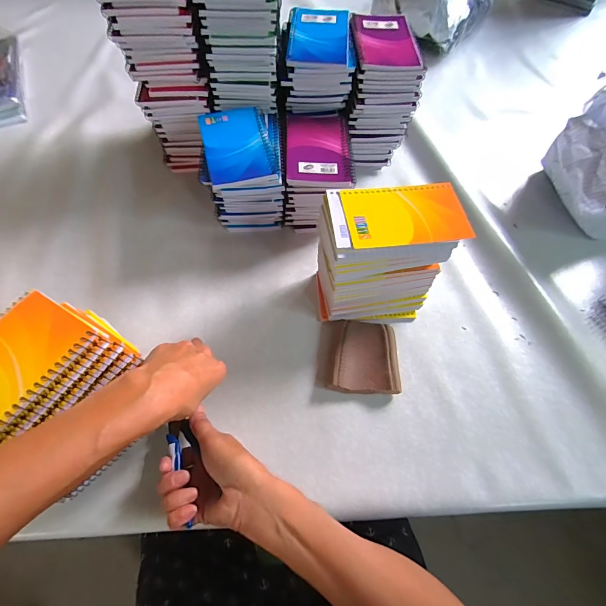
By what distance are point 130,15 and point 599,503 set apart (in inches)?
29.62

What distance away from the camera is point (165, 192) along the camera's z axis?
0.550m

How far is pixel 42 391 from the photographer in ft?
0.863

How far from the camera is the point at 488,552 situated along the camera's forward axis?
3.422 ft

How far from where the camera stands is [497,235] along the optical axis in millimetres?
520

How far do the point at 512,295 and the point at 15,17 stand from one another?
46.73 inches

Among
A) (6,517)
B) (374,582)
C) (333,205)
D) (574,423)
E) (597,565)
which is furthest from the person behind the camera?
(597,565)

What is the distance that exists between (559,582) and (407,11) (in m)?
1.586

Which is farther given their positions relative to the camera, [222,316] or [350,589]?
[222,316]

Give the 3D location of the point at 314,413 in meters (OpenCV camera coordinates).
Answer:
(0.013, 0.129, 0.397)

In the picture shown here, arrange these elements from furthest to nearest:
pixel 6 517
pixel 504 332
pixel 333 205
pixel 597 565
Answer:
pixel 597 565, pixel 504 332, pixel 333 205, pixel 6 517

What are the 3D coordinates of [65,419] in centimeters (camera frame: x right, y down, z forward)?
(-15.7, 7.7, 22.3)

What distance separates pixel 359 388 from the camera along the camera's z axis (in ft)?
1.306

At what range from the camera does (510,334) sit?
1.503 ft

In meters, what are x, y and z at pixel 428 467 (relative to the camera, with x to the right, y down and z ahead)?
(0.138, 0.181, 0.372)

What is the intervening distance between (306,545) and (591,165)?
59.7 centimetres

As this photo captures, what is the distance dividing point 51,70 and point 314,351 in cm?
80.1

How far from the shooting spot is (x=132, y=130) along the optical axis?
627 mm

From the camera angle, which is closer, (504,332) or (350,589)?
(350,589)

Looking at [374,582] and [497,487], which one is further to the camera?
[497,487]

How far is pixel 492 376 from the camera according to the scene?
42.9 centimetres

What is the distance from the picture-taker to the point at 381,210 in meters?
0.361

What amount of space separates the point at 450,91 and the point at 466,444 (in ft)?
2.469
